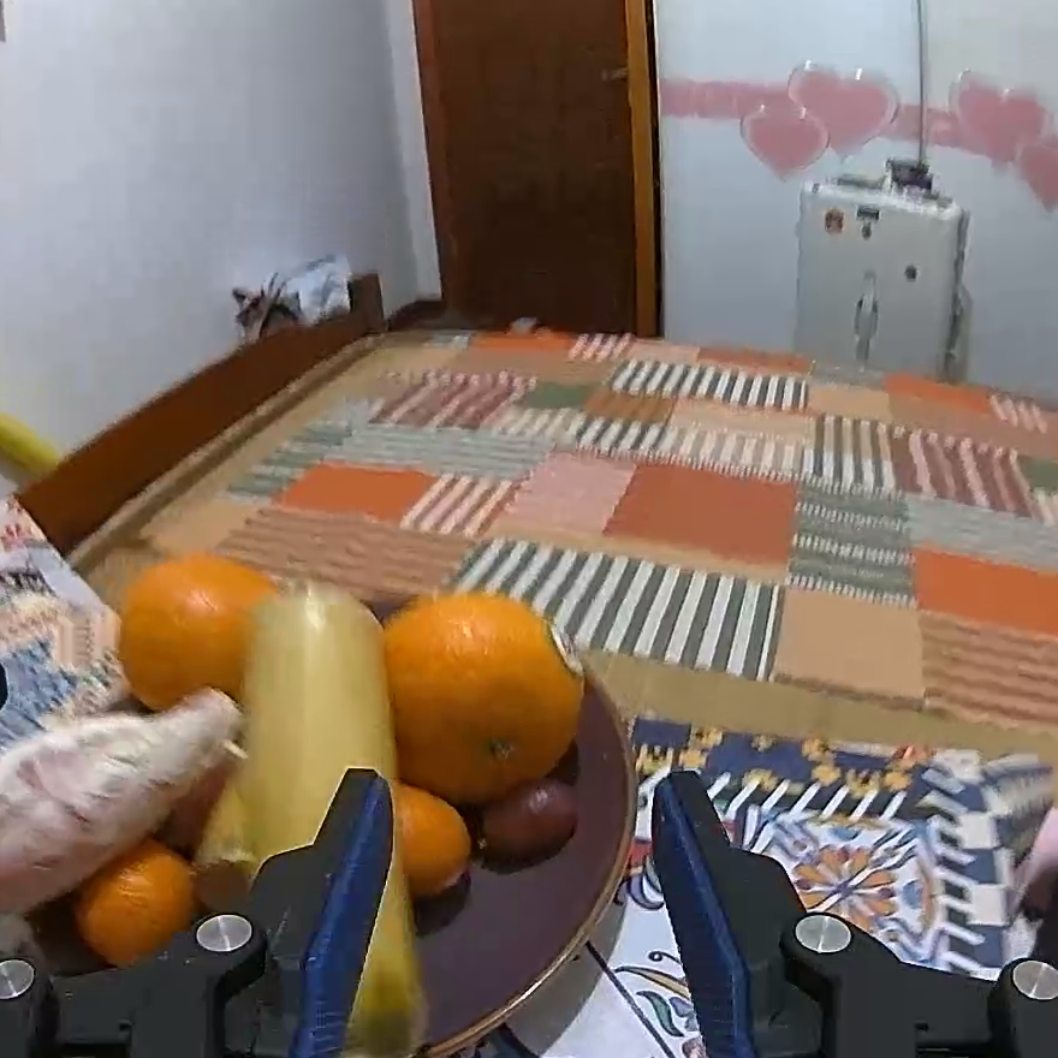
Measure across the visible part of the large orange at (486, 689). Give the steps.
Actual size ≈ 5.7 cm
Edge pixels: (476, 593), (498, 796)
Size in the image = √((498 − 476)² + (796 − 593)²) = 204 px
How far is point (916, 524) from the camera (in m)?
0.694
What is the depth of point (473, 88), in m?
2.163
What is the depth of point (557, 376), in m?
1.076
